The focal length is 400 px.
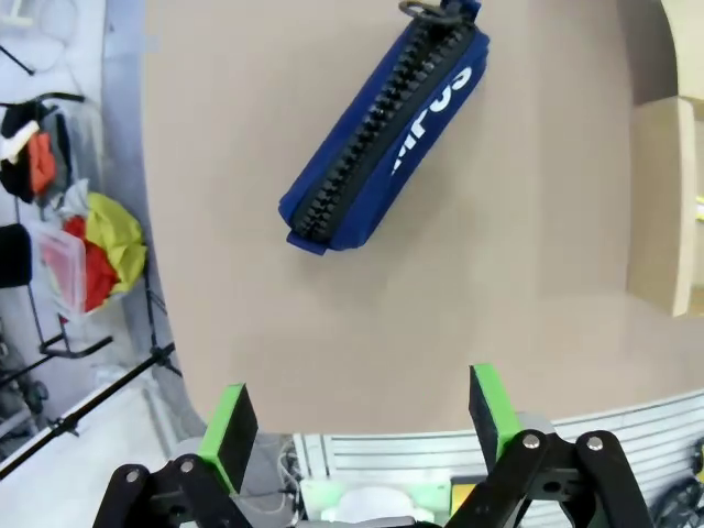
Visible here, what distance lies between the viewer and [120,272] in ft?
4.05

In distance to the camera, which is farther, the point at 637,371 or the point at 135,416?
the point at 135,416

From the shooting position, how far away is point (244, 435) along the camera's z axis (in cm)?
12.4

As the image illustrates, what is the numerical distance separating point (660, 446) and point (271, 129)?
0.77 m

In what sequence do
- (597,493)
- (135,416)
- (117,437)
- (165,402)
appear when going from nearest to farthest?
1. (597,493)
2. (117,437)
3. (135,416)
4. (165,402)

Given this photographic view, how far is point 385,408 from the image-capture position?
1.276ft

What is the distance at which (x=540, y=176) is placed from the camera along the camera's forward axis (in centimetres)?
32.0

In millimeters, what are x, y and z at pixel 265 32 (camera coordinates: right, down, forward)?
(-82, -218, 315)

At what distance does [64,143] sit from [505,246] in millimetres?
1568

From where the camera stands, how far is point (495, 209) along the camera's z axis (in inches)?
13.05

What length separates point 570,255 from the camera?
33.3cm

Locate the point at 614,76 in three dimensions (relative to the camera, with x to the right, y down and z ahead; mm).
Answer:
(241, -181, 287)

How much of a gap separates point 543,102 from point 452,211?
131 mm

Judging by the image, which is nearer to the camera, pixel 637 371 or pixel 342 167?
pixel 342 167

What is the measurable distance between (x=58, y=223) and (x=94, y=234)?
0.730 feet

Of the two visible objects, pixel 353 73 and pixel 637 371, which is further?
pixel 637 371

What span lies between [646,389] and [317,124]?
447 mm

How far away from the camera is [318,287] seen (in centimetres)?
36.6

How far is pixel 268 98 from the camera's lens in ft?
1.08

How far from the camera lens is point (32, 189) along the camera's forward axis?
110.4 centimetres

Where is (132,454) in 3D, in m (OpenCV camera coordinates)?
(-0.850, 0.702, 1.244)

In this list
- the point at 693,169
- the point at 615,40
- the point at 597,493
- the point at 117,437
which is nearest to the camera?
the point at 597,493

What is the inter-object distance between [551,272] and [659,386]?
21.4 cm
